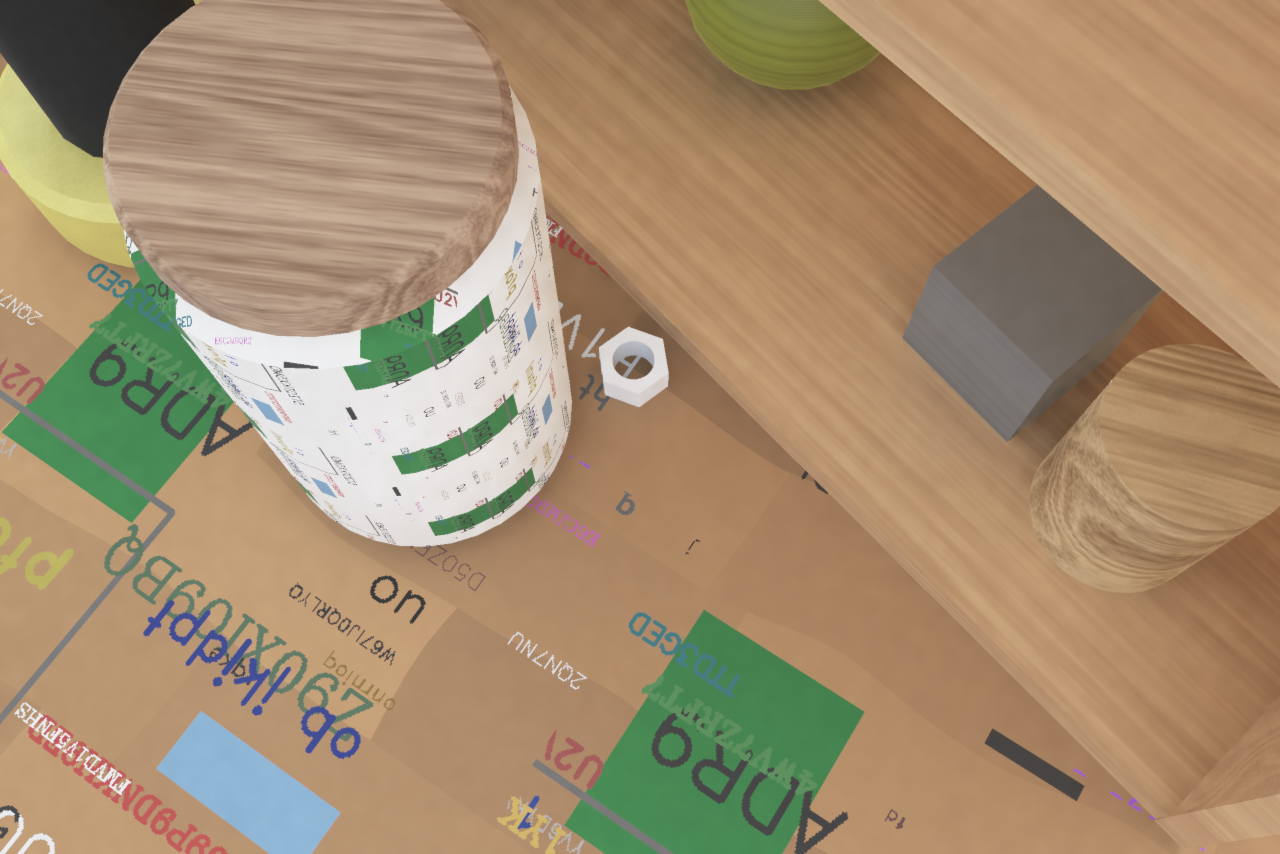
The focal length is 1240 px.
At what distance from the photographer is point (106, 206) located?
0.358 meters

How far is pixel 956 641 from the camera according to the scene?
0.345 metres

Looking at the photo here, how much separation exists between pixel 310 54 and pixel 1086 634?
0.802 ft

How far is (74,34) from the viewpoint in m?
0.314

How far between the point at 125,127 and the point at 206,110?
0.050 ft

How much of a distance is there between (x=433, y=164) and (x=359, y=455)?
7.9 cm

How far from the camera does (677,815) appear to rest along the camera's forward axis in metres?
0.328

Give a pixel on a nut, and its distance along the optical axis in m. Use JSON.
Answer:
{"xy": [632, 347], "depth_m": 0.372}

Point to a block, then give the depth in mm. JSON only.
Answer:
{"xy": [1026, 311], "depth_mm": 324}

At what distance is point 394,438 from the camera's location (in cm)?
27.4

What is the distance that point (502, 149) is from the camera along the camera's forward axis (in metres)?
0.233

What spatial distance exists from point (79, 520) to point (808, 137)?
250 mm

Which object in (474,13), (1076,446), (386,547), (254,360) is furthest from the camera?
(474,13)

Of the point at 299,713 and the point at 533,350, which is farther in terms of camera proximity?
the point at 299,713

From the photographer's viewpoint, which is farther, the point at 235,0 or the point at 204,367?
the point at 204,367

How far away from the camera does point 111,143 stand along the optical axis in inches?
9.18

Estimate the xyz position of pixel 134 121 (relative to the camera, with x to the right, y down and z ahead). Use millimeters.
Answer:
(-96, -58, 235)

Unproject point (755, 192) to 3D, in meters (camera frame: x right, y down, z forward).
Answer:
(0.036, -0.073, 0.388)

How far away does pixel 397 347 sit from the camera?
0.238 meters
